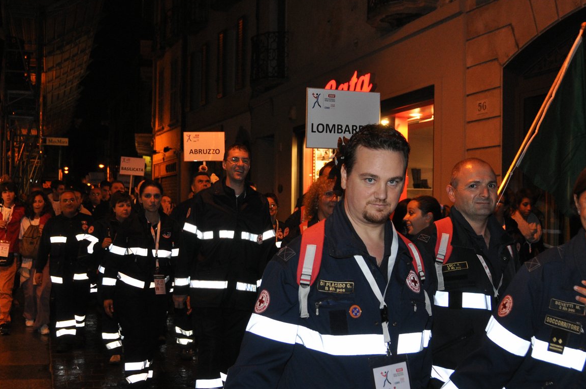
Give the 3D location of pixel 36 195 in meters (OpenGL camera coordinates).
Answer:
(-4.36, -0.02, -11.39)

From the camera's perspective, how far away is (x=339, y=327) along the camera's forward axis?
2.76 m

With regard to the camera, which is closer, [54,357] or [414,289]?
[414,289]

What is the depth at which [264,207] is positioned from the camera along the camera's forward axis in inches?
270

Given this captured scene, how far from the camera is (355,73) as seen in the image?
14421 millimetres

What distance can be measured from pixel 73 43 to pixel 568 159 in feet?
74.8

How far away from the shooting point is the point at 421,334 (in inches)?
116

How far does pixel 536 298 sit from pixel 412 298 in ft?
2.09

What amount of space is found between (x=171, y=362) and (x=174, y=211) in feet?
8.01

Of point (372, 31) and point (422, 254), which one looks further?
point (372, 31)

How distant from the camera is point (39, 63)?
21.8m

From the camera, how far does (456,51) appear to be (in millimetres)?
11267

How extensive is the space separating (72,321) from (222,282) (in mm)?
4165

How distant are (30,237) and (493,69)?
7700 millimetres

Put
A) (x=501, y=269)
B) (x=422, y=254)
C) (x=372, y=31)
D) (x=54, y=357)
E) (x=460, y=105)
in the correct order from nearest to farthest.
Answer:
(x=422, y=254), (x=501, y=269), (x=54, y=357), (x=460, y=105), (x=372, y=31)

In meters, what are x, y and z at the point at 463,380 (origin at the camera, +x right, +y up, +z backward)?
(0.80, -0.87, -3.16)

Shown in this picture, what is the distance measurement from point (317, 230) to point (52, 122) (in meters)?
51.8

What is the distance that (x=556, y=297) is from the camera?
309 centimetres

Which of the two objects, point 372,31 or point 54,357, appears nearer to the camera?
point 54,357

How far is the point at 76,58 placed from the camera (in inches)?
1167

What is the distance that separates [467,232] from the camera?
445 centimetres

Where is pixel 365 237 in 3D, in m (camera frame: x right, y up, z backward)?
(0.33, -0.20, -3.04)

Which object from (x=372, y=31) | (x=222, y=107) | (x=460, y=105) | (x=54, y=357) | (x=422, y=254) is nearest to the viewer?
(x=422, y=254)
